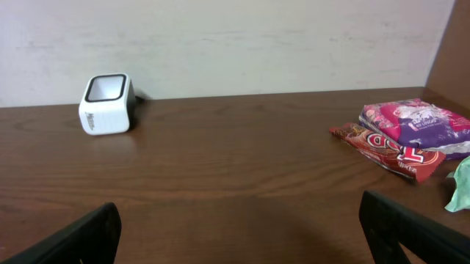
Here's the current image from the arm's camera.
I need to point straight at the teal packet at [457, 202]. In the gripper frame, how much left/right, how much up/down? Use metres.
right by 0.271 m and down by 0.127 m
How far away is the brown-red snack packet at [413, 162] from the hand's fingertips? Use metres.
0.321 m
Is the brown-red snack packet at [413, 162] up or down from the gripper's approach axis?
down
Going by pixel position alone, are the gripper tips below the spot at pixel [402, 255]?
no
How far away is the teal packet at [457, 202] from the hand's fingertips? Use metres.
0.337 m
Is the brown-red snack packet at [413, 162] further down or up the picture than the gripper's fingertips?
up
